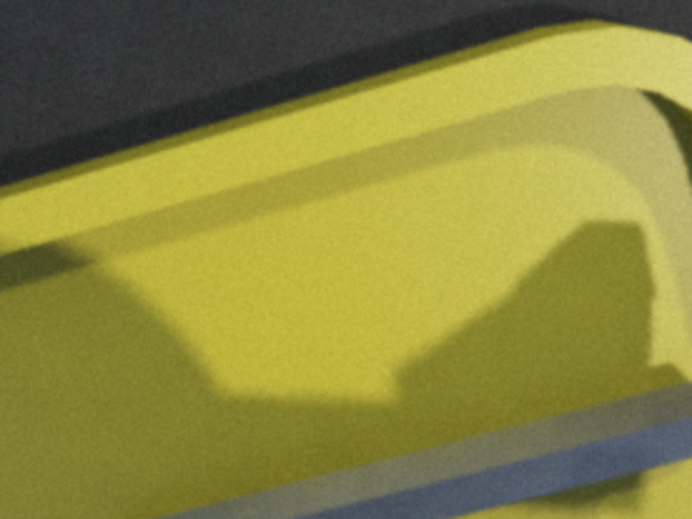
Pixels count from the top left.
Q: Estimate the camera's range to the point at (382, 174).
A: 12.4 cm.
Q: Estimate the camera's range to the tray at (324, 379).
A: 13.0 cm.
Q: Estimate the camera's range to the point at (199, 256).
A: 12.6 cm.
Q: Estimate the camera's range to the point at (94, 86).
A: 12.4 cm.
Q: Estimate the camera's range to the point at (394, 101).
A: 11.4 cm.
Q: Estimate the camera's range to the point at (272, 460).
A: 13.3 cm.
